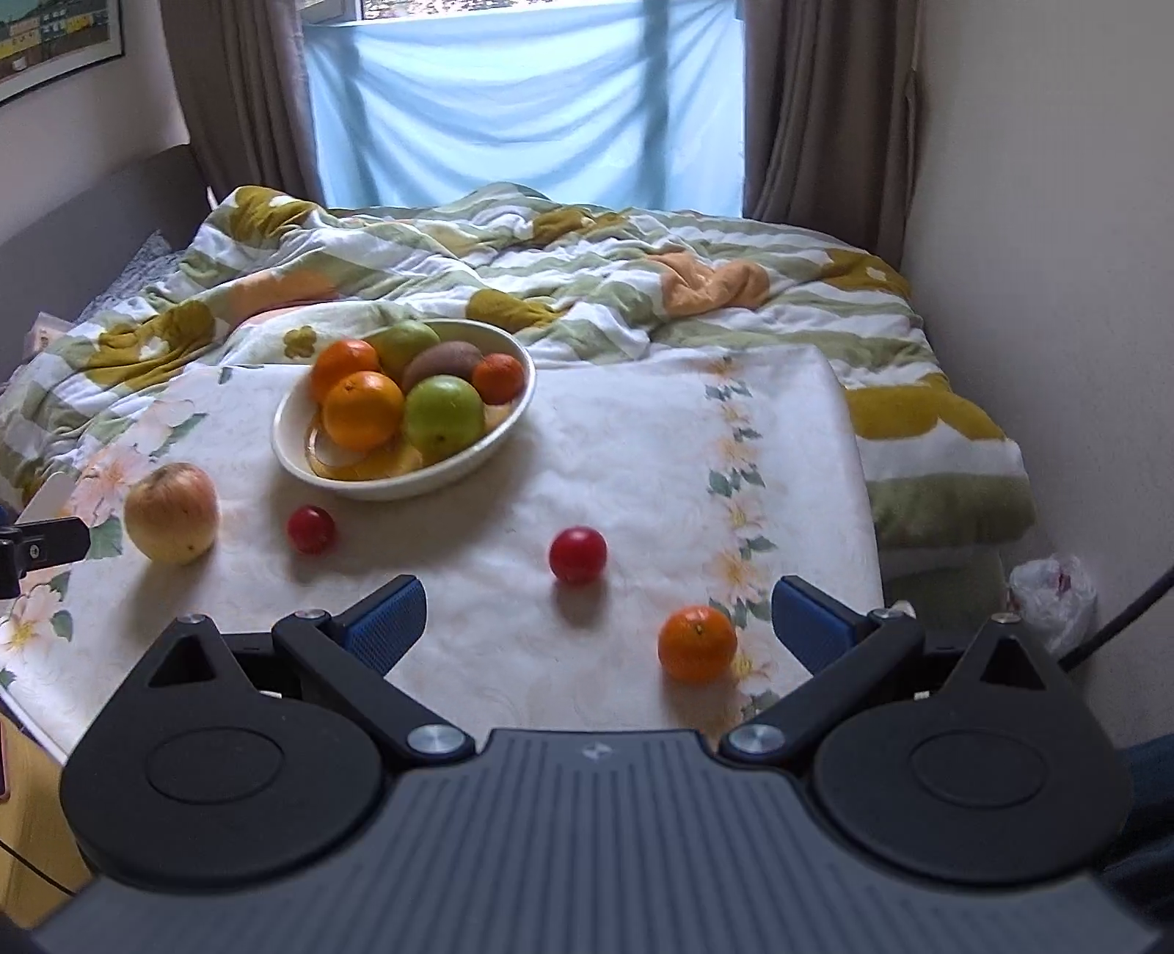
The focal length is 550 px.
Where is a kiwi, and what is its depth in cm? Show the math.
Location: (454, 359)
Edge pixels: (403, 373), (483, 355)
Apparent size = √((483 - 403)² + (373 - 355)²) = 82 px
Real size ≈ 5.8 cm
Depth = focal length × real size / apparent size = 550 × 5.8 / 82 = 38.9 cm
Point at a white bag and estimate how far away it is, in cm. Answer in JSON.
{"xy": [1054, 594], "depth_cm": 49.8}
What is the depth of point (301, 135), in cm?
121.6
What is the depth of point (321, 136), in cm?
132.2
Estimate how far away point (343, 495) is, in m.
0.307
